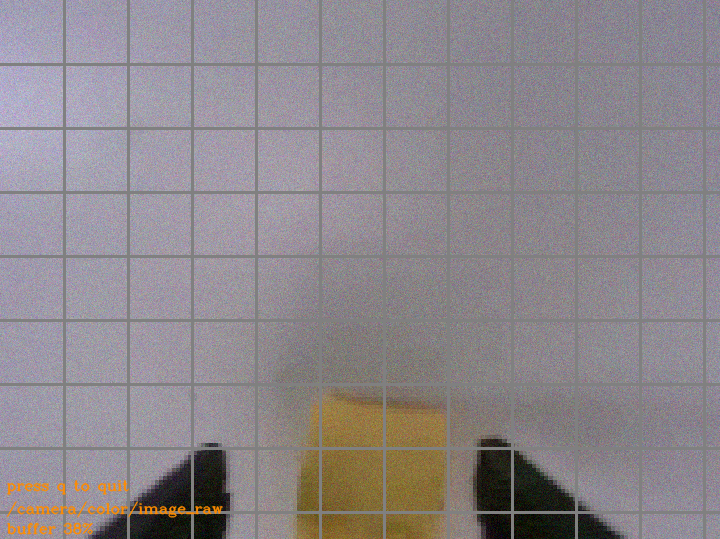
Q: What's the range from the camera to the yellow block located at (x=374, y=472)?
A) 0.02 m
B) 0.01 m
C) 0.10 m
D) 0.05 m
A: C
